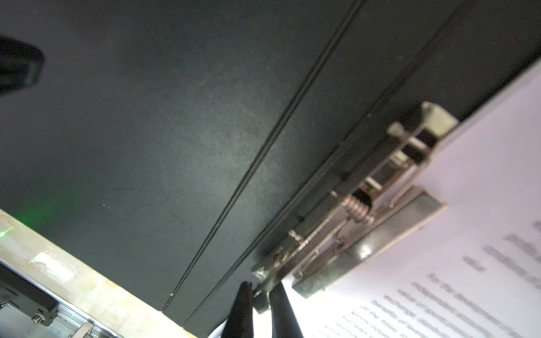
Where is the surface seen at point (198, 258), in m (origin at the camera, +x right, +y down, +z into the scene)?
(-0.040, 0.047, 0.113)

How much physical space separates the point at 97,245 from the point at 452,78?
7.61 inches

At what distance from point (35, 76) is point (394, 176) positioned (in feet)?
0.366

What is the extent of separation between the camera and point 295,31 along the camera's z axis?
0.057 meters

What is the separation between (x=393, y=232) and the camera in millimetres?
72

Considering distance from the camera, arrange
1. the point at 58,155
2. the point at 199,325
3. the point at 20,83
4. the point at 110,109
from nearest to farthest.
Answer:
1. the point at 20,83
2. the point at 110,109
3. the point at 58,155
4. the point at 199,325

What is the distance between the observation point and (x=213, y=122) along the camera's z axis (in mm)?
74

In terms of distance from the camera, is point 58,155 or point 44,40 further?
point 58,155

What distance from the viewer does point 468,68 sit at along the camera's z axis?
53mm

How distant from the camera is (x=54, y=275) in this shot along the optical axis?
18.2cm

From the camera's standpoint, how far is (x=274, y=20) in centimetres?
5.7

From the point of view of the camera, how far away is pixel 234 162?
79 mm

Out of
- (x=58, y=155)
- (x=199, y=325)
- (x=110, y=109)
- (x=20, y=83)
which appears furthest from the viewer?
(x=199, y=325)

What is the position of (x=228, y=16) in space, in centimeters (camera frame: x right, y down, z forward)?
(-1.2, -4.0, 5.9)

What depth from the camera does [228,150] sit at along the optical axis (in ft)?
0.255

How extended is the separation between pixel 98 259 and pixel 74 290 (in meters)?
0.091

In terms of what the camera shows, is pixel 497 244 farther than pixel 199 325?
No

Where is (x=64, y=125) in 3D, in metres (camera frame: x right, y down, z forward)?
(-0.095, -0.019, 0.091)

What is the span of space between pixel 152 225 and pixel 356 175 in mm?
105

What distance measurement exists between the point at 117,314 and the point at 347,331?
0.211 metres

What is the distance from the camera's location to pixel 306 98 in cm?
6.4

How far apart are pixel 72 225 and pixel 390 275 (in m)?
0.185

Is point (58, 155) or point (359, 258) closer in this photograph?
point (359, 258)
